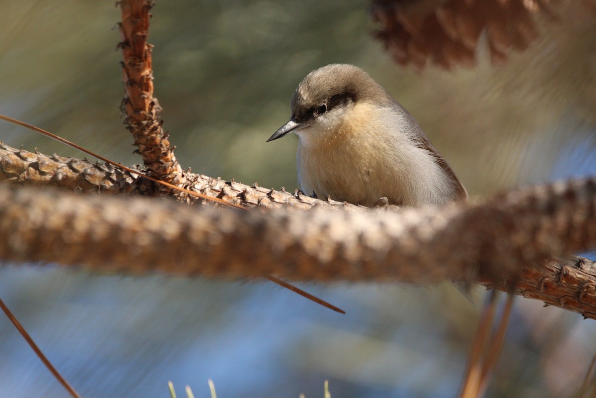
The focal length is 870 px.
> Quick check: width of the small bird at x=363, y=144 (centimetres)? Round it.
4 cm.
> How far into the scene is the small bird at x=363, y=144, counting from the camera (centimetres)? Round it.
27 cm.
